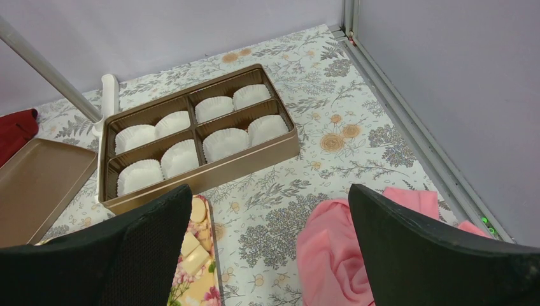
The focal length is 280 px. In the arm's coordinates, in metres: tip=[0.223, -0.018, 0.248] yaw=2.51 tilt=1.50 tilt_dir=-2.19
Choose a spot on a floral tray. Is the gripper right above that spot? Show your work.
Floral tray: at (193, 289)
Going straight down, the gripper lands at: (302, 275)
Gap right in the picture ~ -0.146 m
Gap up in the picture ~ -0.004 m
Picture right, in the arm's axes = (cos(yaw), sin(yaw)) = (cos(2.51), sin(2.51)) = (-0.807, 0.590)
Picture up, in the arm's axes = (-sin(yaw), cos(yaw)) = (-0.590, -0.807)
Move = gap right * picture right + gap up * picture up = -0.146 * (-0.807, 0.590) + (-0.004) * (-0.590, -0.807) = (0.120, -0.083) m
New position = tip + move = (0.223, -0.018) + (0.120, -0.083) = (0.343, -0.101) m
Length of the move = sqrt(0.120**2 + (-0.083)**2) = 0.146 m
Lined up (within 0.02 m)? 0.146 >= 0.02, so no
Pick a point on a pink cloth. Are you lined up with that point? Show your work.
Pink cloth: at (334, 282)
Going straight down, the gripper lands at: (302, 275)
Gap right in the picture ~ 0.035 m
Gap up in the picture ~ -0.012 m
Picture right, in the arm's axes = (cos(yaw), sin(yaw)) = (cos(2.51), sin(2.51)) = (-0.807, 0.590)
Picture up, in the arm's axes = (-sin(yaw), cos(yaw)) = (-0.590, -0.807)
Move = gap right * picture right + gap up * picture up = 0.035 * (-0.807, 0.590) + (-0.012) * (-0.590, -0.807) = (-0.021, 0.030) m
New position = tip + move = (0.223, -0.018) + (-0.021, 0.030) = (0.202, 0.012) m
Length of the move = sqrt((-0.021)**2 + 0.030**2) = 0.037 m
Lined up (within 0.02 m)? 0.037 >= 0.02, so no
